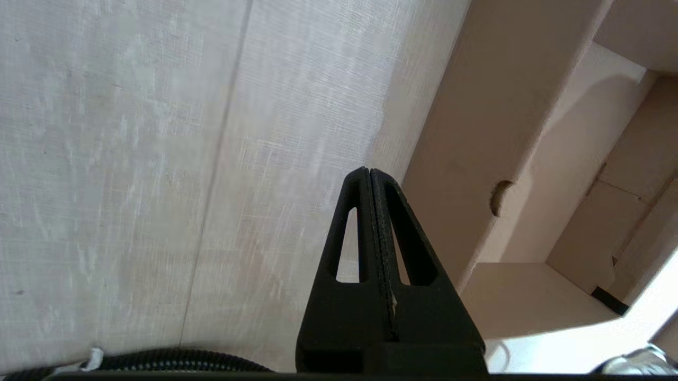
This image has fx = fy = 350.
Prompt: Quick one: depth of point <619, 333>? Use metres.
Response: 0.838 metres

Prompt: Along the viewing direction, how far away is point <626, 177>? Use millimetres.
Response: 448 millimetres

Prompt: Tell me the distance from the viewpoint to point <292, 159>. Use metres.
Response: 0.315 metres

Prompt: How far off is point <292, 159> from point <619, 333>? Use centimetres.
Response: 97.9 centimetres

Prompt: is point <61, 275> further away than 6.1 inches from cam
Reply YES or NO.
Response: YES

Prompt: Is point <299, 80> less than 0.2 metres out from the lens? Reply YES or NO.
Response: NO

